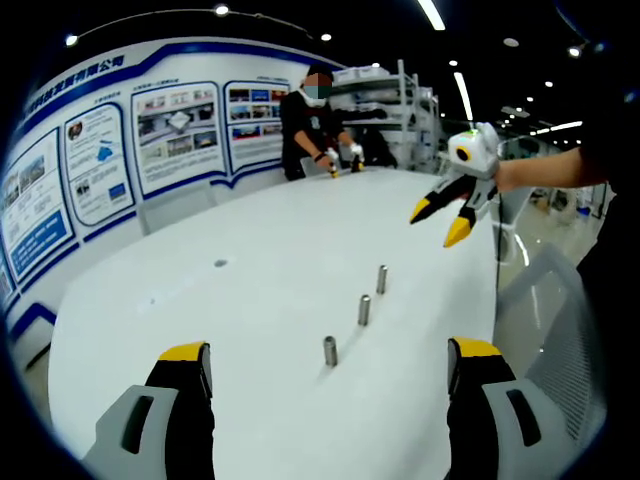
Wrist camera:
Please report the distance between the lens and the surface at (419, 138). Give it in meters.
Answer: approximately 2.743 meters
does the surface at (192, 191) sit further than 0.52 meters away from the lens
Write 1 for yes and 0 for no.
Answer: 1
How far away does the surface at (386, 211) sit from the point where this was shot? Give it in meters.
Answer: approximately 0.770 meters
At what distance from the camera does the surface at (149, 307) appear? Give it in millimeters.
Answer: approximately 344 millimeters
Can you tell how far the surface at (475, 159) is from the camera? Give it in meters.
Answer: approximately 0.234 meters
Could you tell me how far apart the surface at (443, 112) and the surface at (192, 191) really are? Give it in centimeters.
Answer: approximately 511.3 centimeters
